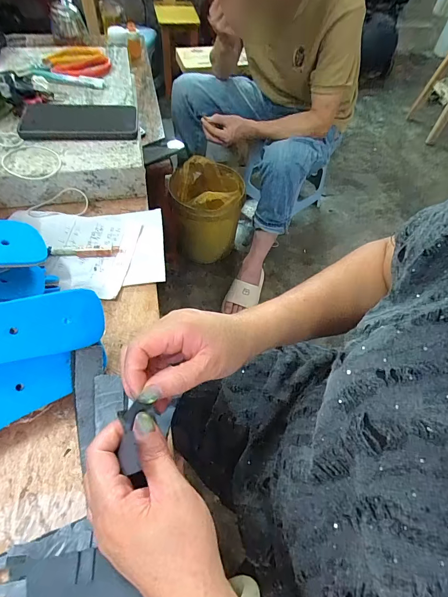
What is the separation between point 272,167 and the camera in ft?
3.20

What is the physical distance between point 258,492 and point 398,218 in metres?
1.63

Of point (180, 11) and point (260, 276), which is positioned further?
point (180, 11)

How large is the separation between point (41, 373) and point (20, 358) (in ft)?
0.08

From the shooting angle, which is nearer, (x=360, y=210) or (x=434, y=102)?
(x=360, y=210)

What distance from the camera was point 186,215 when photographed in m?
1.16

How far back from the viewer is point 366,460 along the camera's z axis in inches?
7.97

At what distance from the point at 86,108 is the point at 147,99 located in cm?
68.8

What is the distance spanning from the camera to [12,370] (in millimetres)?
297

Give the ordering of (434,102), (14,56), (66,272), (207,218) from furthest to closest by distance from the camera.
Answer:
(434,102) > (207,218) > (14,56) > (66,272)

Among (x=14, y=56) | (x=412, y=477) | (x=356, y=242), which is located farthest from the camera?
(x=356, y=242)

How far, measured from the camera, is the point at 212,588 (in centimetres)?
20.5

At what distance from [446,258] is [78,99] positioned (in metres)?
0.59

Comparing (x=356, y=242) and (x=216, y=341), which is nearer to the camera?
(x=216, y=341)

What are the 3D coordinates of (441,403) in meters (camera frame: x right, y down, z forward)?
(0.115, 0.056, 0.180)

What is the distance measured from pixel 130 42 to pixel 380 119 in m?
1.57

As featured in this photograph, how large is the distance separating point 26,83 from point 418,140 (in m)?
2.21

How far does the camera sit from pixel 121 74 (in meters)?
0.61

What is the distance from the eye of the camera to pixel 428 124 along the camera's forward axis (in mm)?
2172

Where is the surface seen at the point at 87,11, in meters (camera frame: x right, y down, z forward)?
(-0.757, -1.590, 1.880)

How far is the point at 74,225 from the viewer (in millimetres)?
464

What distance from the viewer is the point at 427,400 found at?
0.18m

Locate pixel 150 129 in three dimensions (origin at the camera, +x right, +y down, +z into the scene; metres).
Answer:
(-0.224, -0.518, 1.038)
